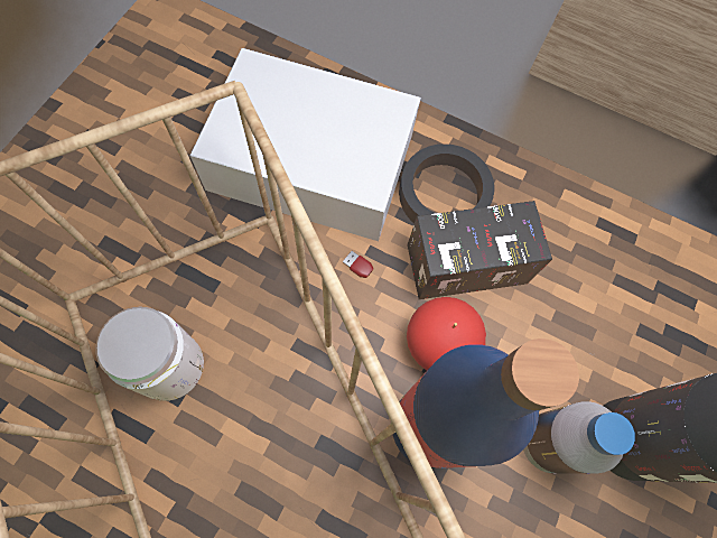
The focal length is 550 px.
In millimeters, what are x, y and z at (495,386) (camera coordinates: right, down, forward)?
(67, 57, 269)

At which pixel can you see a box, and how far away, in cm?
(477, 249), 51.2 cm

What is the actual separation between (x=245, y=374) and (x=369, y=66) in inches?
57.42

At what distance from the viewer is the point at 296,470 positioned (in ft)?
1.66

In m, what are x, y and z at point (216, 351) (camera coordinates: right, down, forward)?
(-0.140, 0.081, 0.541)

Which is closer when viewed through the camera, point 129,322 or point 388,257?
point 129,322

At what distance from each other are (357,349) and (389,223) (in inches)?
11.54

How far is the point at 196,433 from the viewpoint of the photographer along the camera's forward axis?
514 mm

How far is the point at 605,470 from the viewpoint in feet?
1.41

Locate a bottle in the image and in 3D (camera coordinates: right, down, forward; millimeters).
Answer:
(579,439), at (171, 132, 423)

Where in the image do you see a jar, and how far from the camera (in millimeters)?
(149, 354), 434 millimeters

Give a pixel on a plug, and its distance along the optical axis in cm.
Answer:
(359, 265), 57.0 cm

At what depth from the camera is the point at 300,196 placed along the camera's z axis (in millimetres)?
546

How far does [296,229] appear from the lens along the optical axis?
1.269 ft

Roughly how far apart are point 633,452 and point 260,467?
12.79 inches

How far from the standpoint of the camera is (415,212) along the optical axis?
57.8 cm

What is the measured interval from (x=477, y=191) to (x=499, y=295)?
0.12m

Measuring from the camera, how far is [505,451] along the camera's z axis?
1.071ft

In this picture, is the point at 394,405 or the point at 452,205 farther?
the point at 452,205

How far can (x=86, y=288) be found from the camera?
1.793 feet

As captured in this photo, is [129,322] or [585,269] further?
[585,269]
